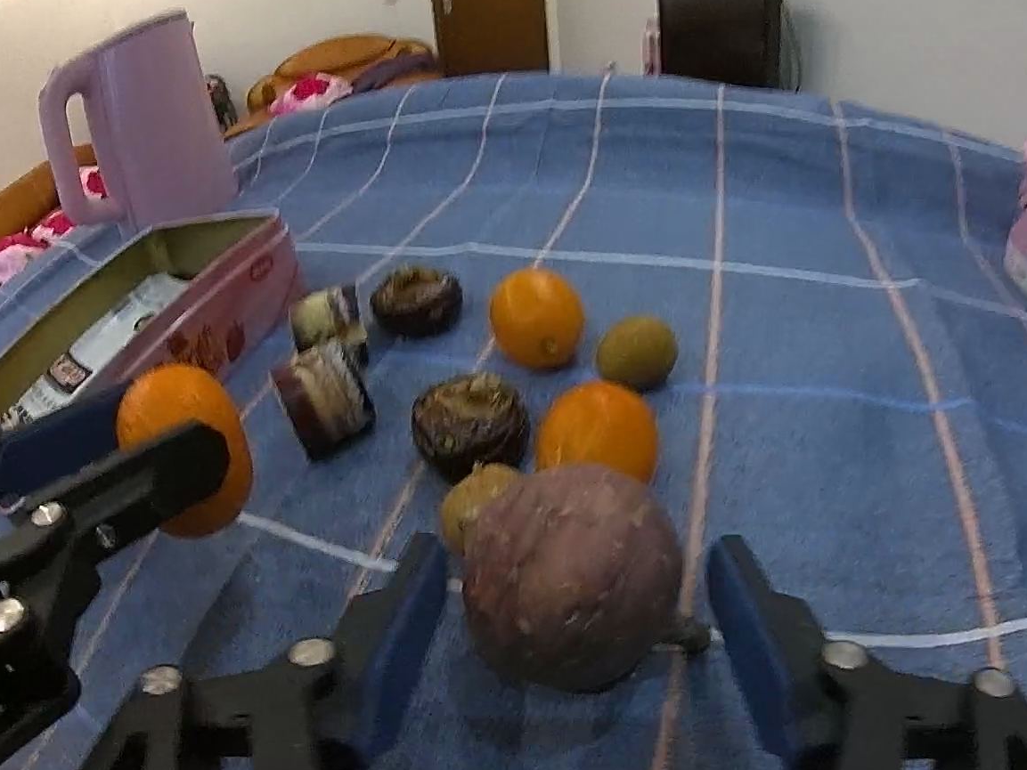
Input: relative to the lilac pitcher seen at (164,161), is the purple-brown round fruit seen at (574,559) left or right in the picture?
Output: right
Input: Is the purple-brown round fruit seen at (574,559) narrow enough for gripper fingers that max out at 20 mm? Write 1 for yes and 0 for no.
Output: 0
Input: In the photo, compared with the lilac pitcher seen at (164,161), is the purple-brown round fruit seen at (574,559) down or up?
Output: down
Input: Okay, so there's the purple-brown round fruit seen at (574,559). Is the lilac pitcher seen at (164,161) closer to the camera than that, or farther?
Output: farther
